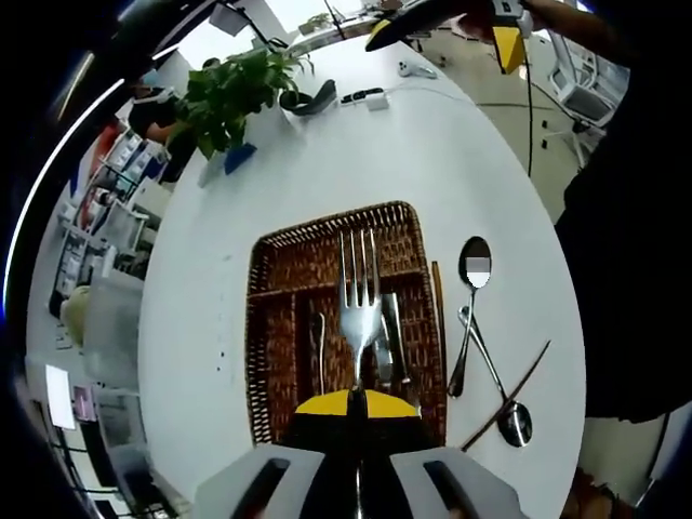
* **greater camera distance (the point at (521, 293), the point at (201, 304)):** the point at (201, 304)
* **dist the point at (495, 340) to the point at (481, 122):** 16.6 inches
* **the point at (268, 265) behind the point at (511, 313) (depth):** 4.7 inches
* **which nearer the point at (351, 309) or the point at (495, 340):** the point at (351, 309)
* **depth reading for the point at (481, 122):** 13.4 inches
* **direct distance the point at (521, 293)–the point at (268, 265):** 15.1 inches
